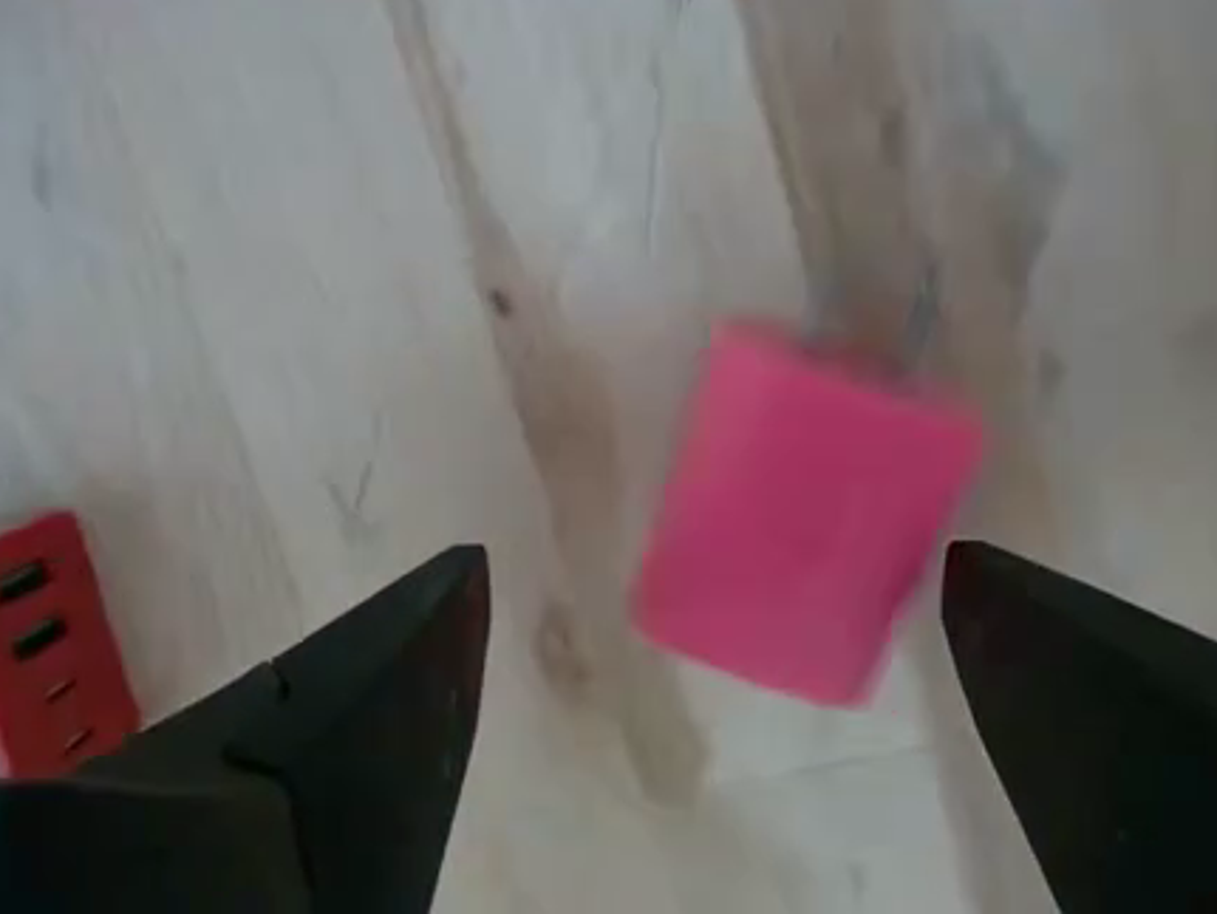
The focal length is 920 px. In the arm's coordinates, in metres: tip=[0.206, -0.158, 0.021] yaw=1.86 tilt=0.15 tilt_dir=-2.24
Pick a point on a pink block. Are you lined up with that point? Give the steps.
Pink block: at (799, 507)
Spot straight below the gripper: (712, 539)
Offset right in the picture ~ 0.011 m
Offset up in the picture ~ 0.005 m
Picture right, in the arm's axes = (cos(yaw), sin(yaw)) = (cos(1.86), sin(1.86)) = (-0.285, 0.958)
Picture up, in the arm's axes = (-sin(yaw), cos(yaw)) = (-0.958, -0.285)
Move = offset right * picture right + offset up * picture up = 0.011 * (-0.285, 0.958) + 0.005 * (-0.958, -0.285) = (-0.008, 0.009) m
New position = tip + move = (0.206, -0.158) + (-0.008, 0.009) = (0.198, -0.149) m
Distance to move = sqrt((-0.008)**2 + 0.009**2) = 0.012 m
Lined up (within 0.02 m)? 0.012 < 0.02, so yes
